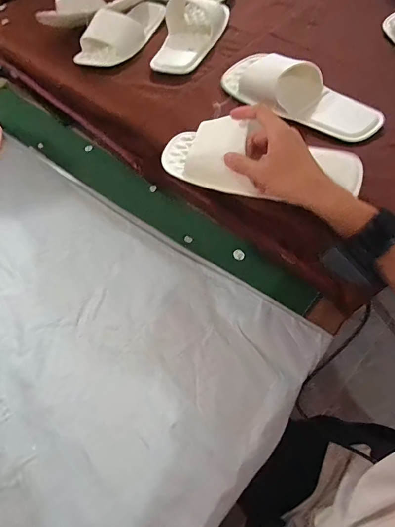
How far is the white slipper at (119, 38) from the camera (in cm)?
69.9
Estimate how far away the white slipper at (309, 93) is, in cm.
56.8
